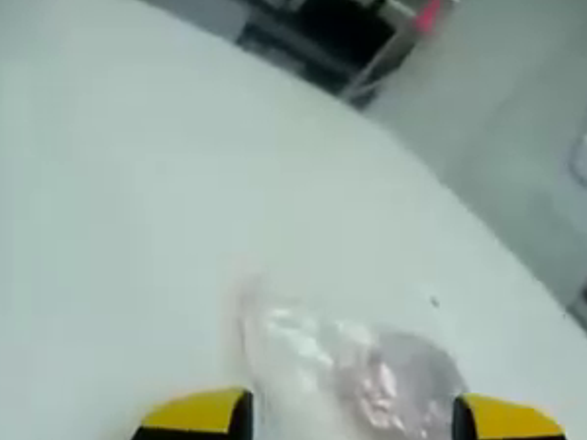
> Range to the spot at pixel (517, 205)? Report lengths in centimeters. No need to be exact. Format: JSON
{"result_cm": 234}
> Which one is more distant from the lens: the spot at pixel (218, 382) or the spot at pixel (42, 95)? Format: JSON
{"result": "spot at pixel (42, 95)"}
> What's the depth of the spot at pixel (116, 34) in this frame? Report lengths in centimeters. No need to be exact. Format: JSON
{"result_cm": 33}
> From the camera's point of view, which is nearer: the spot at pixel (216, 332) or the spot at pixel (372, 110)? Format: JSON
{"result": "spot at pixel (216, 332)"}
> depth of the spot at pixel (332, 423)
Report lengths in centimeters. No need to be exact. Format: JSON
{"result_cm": 15}
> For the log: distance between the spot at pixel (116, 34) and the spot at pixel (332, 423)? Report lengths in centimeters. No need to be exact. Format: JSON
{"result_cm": 35}
